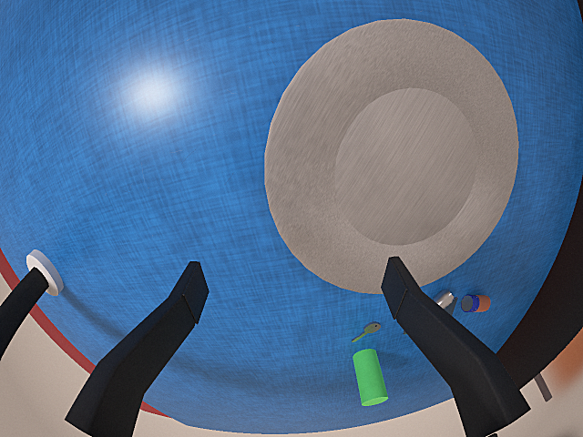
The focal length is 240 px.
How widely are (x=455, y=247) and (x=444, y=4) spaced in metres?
0.24

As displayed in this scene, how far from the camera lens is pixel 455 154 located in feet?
0.56

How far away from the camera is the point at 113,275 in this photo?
0.24 meters

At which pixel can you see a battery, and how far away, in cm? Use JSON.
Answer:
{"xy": [475, 303], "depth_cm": 24.6}

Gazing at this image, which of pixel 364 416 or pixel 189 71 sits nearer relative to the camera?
pixel 189 71

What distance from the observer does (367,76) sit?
13.9cm

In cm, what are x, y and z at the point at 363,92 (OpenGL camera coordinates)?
(5.1, 9.0, -14.7)

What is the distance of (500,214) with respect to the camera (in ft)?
0.60

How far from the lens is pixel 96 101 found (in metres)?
0.14

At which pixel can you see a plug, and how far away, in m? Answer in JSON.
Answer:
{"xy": [444, 298], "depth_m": 0.241}

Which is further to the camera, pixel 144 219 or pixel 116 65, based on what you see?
pixel 144 219

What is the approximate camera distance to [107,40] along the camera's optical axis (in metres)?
0.12

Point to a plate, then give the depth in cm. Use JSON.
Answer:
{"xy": [390, 155], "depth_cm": 17.3}

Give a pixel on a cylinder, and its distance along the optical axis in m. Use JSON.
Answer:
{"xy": [369, 378], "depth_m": 0.269}

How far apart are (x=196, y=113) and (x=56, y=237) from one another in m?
0.29

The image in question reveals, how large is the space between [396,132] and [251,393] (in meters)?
0.53

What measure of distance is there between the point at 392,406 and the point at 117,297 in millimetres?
780

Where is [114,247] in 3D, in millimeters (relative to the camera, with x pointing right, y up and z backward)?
(-206, -33, -218)

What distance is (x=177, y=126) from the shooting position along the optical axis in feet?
0.53

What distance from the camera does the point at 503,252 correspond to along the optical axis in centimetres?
23.3

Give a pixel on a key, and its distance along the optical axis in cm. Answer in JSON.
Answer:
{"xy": [368, 330], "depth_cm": 28.1}

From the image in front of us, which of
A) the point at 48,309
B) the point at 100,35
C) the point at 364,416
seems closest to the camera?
the point at 100,35
